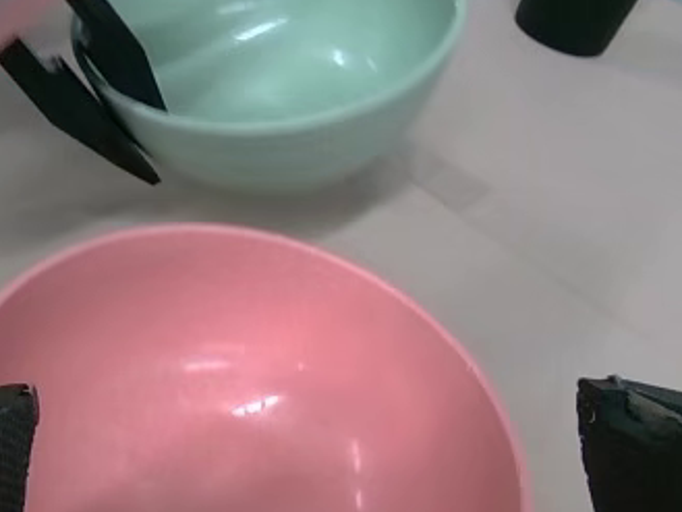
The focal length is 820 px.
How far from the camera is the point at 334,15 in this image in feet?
1.21

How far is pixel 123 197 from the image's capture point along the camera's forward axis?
12.07 inches

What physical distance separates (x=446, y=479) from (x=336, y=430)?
0.131 ft

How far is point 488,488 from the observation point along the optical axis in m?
0.21

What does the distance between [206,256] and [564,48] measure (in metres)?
0.37

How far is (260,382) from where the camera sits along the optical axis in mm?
250

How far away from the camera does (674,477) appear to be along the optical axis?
80 mm

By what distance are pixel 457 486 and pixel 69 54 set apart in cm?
26.1

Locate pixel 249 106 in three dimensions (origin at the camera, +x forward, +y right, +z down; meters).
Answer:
(0.353, -0.040, -0.063)

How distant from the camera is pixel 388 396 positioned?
24.3 centimetres

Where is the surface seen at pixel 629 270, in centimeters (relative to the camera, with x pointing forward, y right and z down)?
(38.0, 12.6, 0.7)

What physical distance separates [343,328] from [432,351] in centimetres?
2.8

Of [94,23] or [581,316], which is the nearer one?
[94,23]

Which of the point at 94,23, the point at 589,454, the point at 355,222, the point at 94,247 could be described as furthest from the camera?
the point at 355,222

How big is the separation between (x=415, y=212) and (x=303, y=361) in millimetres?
130

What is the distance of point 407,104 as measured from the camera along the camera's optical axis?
0.970 feet

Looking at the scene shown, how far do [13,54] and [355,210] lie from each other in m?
0.15

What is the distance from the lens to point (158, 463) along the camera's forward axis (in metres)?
0.23

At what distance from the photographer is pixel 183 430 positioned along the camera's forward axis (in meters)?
0.24

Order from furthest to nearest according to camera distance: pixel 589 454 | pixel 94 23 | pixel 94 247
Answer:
pixel 94 23 > pixel 94 247 > pixel 589 454

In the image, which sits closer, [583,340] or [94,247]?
[94,247]

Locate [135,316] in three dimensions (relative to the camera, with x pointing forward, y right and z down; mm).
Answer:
(231, -60, 17)

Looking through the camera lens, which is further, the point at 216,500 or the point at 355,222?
the point at 355,222
